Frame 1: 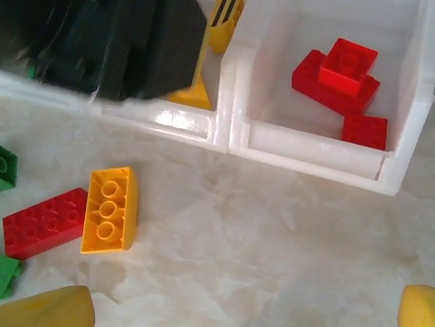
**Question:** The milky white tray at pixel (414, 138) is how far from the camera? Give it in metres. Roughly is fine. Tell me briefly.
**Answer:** Looks like 0.21 m.

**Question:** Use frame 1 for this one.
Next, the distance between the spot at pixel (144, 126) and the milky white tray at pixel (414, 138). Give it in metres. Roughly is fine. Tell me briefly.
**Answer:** 0.19 m or so.

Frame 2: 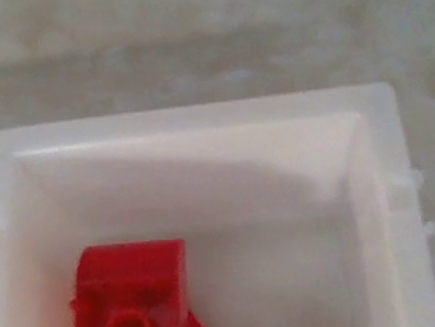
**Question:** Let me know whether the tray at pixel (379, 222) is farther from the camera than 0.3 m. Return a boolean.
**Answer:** false

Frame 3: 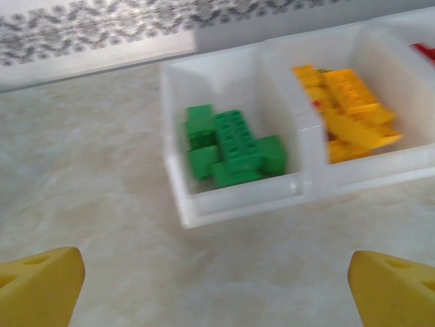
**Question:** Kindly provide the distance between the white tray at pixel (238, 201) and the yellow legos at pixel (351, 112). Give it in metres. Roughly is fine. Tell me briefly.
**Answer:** Looks like 0.15 m.

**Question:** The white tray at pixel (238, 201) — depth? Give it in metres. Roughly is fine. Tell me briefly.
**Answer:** The depth is 0.23 m.

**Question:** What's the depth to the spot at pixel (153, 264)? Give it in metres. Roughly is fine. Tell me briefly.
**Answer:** Its depth is about 0.25 m.

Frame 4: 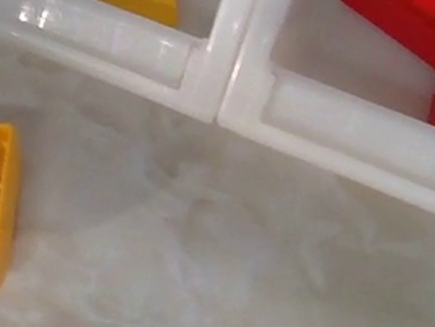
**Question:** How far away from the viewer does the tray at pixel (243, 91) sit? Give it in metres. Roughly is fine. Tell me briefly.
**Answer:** 0.22 m or so.

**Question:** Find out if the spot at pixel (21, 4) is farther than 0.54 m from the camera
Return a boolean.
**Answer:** false

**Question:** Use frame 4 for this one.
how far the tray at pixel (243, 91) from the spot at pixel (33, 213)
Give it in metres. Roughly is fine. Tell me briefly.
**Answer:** Somewhere around 0.10 m.

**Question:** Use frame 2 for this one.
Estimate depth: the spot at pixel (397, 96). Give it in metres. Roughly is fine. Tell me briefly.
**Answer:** About 0.26 m from the camera.

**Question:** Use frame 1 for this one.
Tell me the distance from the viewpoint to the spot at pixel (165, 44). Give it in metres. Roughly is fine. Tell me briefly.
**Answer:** Around 0.16 m.

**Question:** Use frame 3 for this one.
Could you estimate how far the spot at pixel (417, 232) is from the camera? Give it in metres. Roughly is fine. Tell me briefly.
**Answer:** The camera is 0.23 m from the spot at pixel (417, 232).

